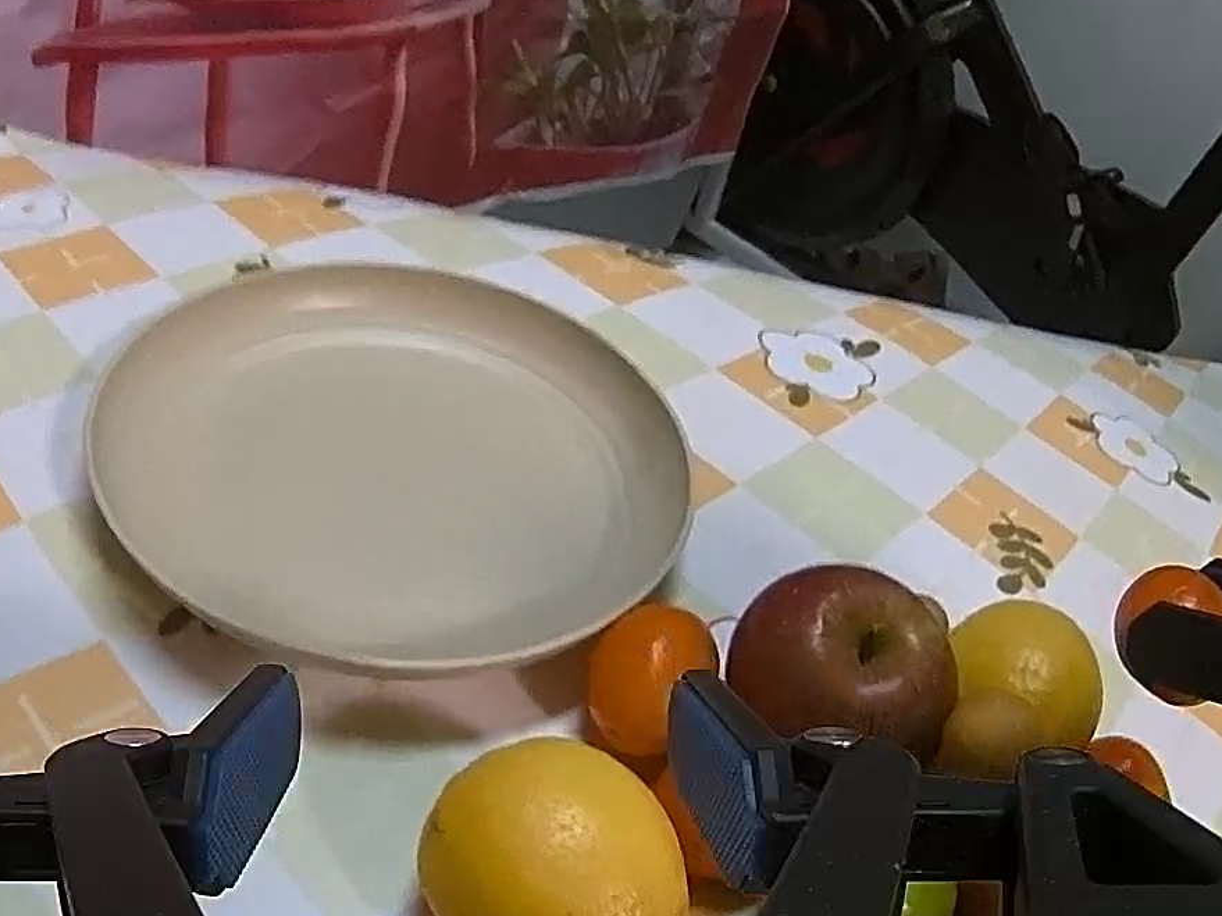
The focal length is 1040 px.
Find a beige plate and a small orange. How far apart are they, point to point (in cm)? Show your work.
Beige plate: pixel (378, 467), depth ≈ 35.2 cm
Small orange: pixel (649, 644), depth ≈ 27.1 cm
Gap in the image plane ≈ 9.1 cm
Depth gap = 35.2 − 27.1 = 8.1 cm
Distance = √(gap in the image plane² + depth gap²) = √(9.1² + 8.1²) = 12.2 cm
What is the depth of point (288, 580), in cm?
30.7
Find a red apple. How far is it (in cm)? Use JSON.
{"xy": [834, 644], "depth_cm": 25.4}
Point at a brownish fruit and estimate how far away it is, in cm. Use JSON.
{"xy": [989, 731], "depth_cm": 23.4}
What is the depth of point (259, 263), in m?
0.45
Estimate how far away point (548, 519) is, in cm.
34.5
